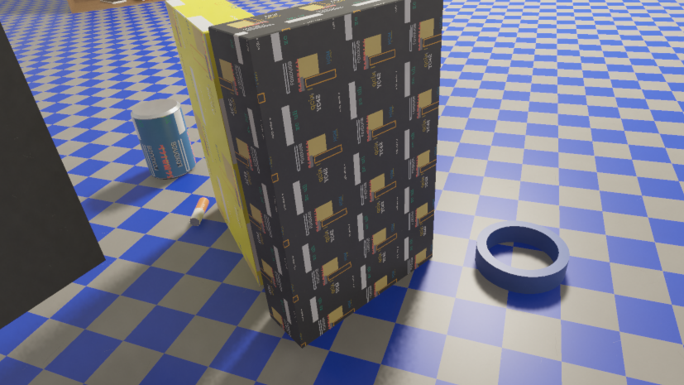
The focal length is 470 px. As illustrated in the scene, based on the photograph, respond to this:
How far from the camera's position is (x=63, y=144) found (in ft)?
2.94

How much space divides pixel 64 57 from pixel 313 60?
1.41 metres

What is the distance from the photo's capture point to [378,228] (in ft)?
1.51

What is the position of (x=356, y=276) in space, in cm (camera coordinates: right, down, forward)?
(1.5, 8.3, 46.6)

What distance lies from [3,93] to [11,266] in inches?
5.53

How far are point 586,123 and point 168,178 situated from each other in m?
0.71

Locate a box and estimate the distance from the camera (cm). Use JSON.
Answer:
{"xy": [336, 146], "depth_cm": 38.0}

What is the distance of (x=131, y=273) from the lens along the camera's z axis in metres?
0.56

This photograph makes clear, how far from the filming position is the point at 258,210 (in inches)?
15.66

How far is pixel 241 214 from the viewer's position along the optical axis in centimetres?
48.6

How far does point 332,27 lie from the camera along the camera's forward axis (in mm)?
334

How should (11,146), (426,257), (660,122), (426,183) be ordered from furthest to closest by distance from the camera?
1. (660,122)
2. (426,257)
3. (426,183)
4. (11,146)

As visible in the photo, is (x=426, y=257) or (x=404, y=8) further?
(x=426, y=257)

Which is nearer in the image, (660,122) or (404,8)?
(404,8)

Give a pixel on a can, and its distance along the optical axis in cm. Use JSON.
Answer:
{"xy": [164, 138], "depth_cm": 71.3}

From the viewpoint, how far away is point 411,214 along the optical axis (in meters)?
0.49

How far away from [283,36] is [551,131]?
2.071 ft

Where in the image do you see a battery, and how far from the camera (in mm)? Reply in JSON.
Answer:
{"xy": [199, 211], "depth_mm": 644}

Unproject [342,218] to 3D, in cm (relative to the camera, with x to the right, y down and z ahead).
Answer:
(0.0, 2.4, 41.9)

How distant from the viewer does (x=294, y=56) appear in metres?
0.32
